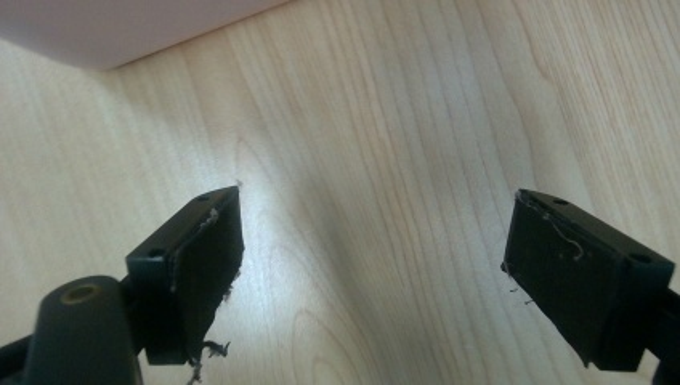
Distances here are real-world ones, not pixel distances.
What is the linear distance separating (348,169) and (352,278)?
4.5 centimetres

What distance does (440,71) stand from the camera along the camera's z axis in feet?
0.471

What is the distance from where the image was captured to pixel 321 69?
0.471 feet

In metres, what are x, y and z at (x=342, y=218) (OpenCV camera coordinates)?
(0.001, 0.011, 0.145)

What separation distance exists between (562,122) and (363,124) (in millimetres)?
83

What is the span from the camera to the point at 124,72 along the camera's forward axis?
0.470 ft

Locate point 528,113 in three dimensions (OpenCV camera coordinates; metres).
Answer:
(0.079, -0.033, 0.144)

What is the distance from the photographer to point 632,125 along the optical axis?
144 millimetres

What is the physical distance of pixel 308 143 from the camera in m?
0.144

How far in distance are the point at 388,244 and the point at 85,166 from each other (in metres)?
0.131

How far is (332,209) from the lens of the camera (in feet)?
0.476

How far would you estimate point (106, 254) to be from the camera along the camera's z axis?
0.476 ft

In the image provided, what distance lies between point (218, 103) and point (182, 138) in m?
0.021

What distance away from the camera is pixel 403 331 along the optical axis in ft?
0.480

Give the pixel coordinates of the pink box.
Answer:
(119, 28)
